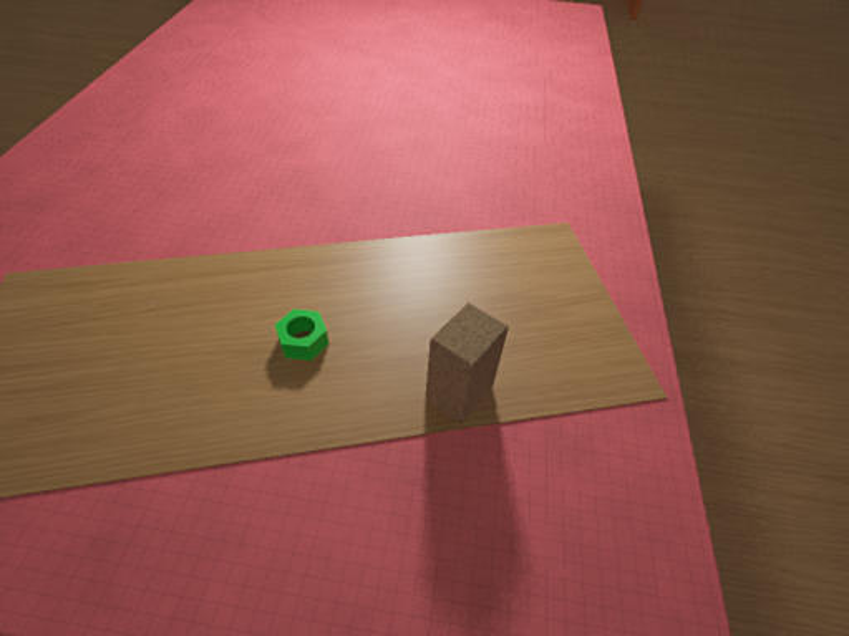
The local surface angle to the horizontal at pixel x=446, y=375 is 90°.
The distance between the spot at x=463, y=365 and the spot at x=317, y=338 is 139mm.
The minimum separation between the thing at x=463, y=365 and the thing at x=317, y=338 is 98mm.
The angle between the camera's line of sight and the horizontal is 50°.
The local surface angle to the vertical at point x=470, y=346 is 90°.
